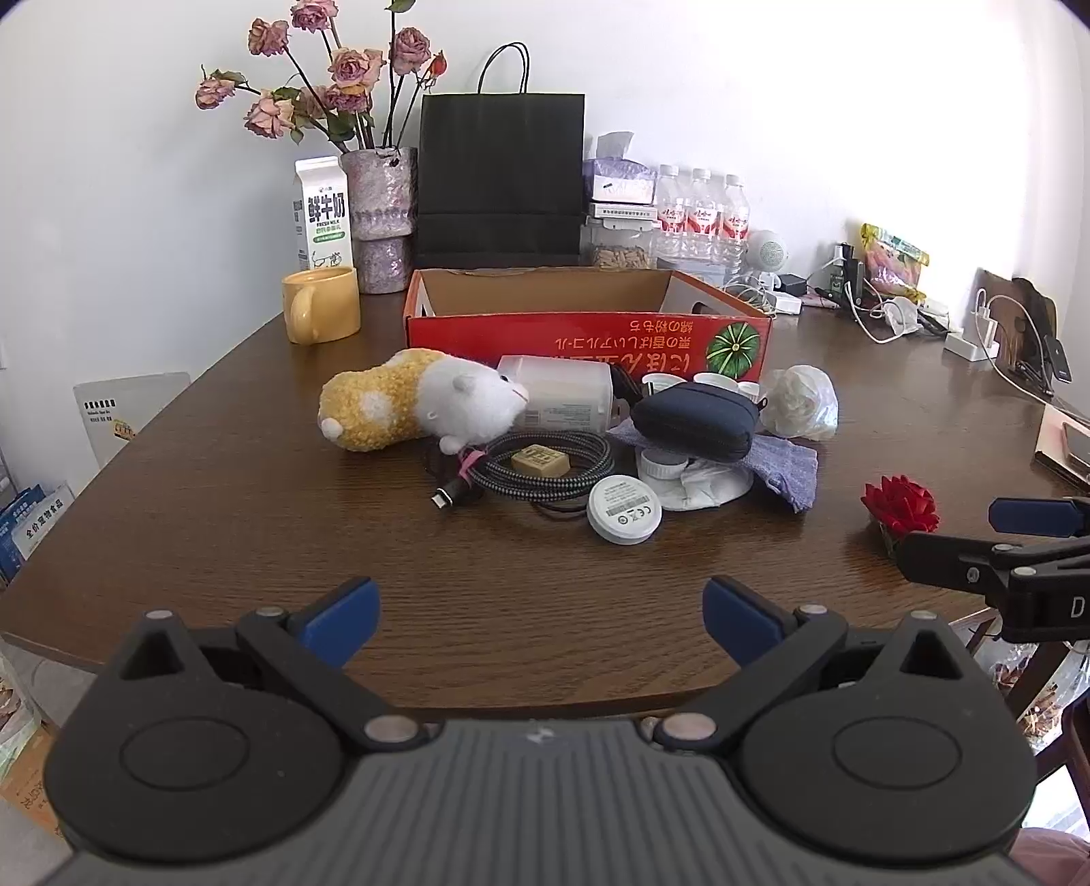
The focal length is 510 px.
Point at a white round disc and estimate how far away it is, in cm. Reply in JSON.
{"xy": [624, 510], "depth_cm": 26.7}
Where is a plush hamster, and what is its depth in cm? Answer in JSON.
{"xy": [423, 399], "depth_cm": 30.5}
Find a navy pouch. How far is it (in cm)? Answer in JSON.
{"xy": [695, 420], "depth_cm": 26.9}
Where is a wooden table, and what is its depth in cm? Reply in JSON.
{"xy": [205, 491], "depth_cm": 28.9}
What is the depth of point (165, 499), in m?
0.277
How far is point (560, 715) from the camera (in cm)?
18.2
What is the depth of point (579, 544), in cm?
26.5
